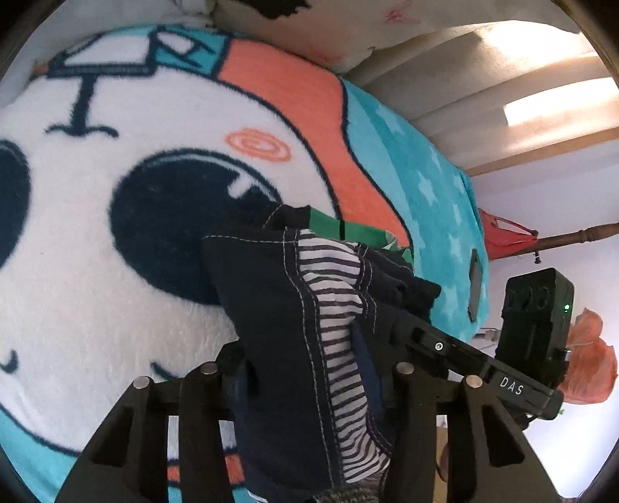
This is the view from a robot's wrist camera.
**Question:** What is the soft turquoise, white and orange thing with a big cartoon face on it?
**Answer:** A plush blanket

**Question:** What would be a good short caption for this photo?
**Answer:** Gripper with dark clothing over a cartoon blanket

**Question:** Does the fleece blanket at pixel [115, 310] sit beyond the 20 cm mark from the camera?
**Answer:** no

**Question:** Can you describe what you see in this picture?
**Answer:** A dark piece of clothing with a black-and-white striped panel is at my black gripper, above a plush blanket printed with a cartoon face and stars.

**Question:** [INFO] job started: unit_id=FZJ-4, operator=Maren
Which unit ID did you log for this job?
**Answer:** FZJ-4

